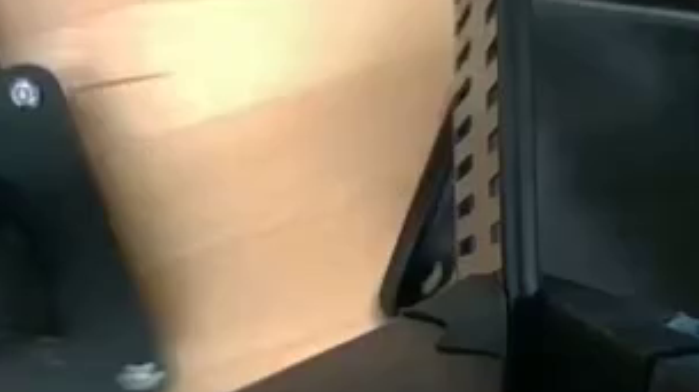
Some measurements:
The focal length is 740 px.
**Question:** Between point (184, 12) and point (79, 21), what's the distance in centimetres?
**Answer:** 3.6

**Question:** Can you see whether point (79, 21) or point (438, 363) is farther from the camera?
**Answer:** point (79, 21)

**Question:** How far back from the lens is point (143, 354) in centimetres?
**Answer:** 26.5

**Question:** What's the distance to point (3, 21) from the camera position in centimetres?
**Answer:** 26.7

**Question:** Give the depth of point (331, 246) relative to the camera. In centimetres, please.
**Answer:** 28.9

